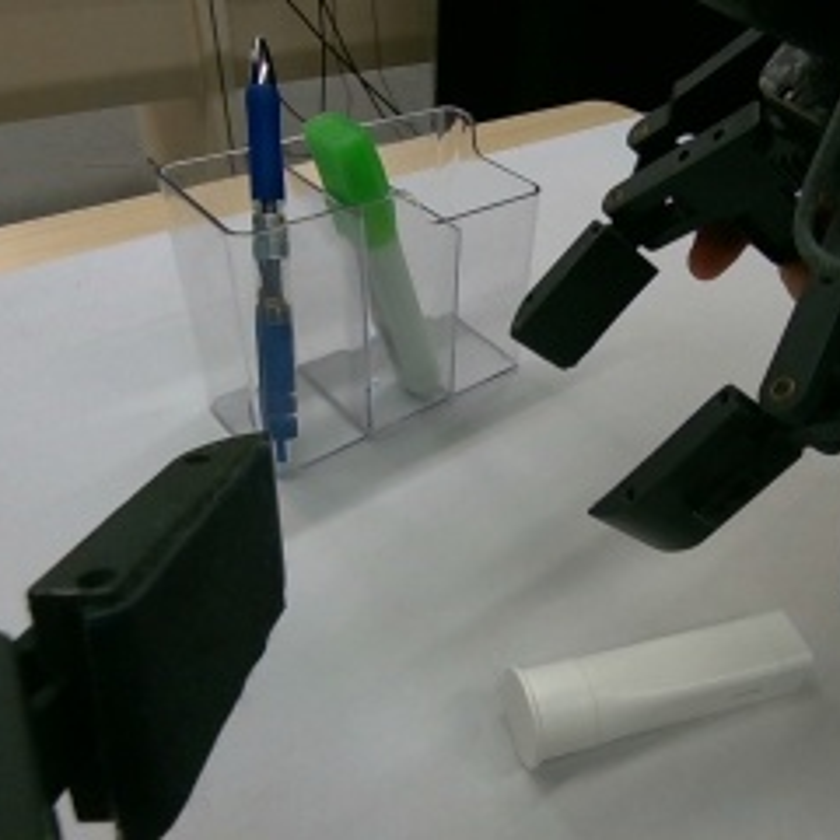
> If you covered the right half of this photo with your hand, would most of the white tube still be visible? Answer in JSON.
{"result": "no"}
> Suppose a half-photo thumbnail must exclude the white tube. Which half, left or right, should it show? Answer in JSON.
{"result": "left"}
